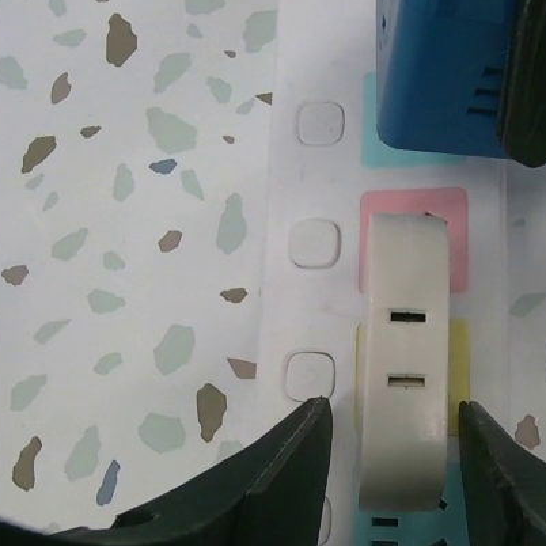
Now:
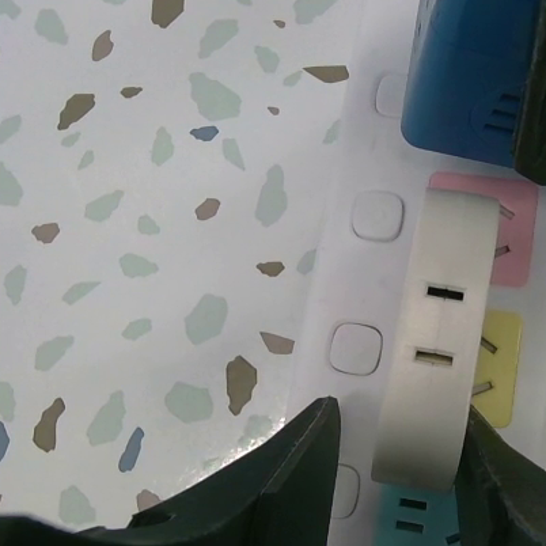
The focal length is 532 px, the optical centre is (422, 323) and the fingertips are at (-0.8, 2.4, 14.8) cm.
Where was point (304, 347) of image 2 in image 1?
[260, 378]
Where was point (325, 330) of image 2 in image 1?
[278, 361]
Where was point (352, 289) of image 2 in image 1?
[298, 318]
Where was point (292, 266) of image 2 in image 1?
[254, 292]
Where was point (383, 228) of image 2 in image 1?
[321, 255]
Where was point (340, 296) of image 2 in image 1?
[287, 326]
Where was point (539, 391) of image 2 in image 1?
[497, 397]
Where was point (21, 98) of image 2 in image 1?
out of view
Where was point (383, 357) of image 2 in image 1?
[340, 383]
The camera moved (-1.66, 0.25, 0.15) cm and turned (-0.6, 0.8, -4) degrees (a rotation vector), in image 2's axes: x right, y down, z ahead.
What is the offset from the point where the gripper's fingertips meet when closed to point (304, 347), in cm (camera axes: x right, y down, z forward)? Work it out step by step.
Match in image 1: (260, 378)
Lens distortion: small
Without the rotation = (260, 378) rotated by (0.6, -0.8, 4) degrees = (249, 361)
Shift in x = 249 - 304 = -55 px
Pixels from centre = 249 - 422 = -173 px
Depth = (focal length * move right - pixels from centre * move ahead) / shift = (532 * (-1.66) - (-173) * 0.15) / (-55) = (-883.12 - (-25.95)) / (-55) = -857.17 / (-55) = 15.6 cm
Right of the camera = (x - centre x) * depth / focal length = (304 - 422) * 15.6 / 532 = -3.5 cm
Down from the camera = (y - centre y) * depth / focal length = (347 - 323) * 15.6 / 532 = 0.7 cm
Offset = (right, down, depth) - fingertips = (-3.5, 0.7, 15.6) - (-0.8, 2.4, 14.8) = (-2.7, -1.7, 0.8) cm
Between the fingers? no
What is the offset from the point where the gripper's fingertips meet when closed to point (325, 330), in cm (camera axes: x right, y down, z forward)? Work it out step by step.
Match in image 1: (278, 361)
Lens distortion: small
Without the rotation = (278, 361) rotated by (0.6, -0.8, 4) degrees = (268, 345)
Shift in x = 268 - 325 = -57 px
Pixels from centre = 268 - 422 = -154 px
Depth = (focal length * move right - pixels from centre * move ahead) / shift = (532 * (-1.66) - (-154) * 0.15) / (-57) = (-883.12 - (-23.1)) / (-57) = -860.02 / (-57) = 15.1 cm
Right of the camera = (x - centre x) * depth / focal length = (325 - 422) * 15.1 / 532 = -2.8 cm
Down from the camera = (y - centre y) * depth / focal length = (330 - 323) * 15.1 / 532 = 0.2 cm
Offset = (right, down, depth) - fingertips = (-2.8, 0.2, 15.1) - (-0.8, 2.4, 14.8) = (-2.0, -2.2, 0.3) cm
Between the fingers? no
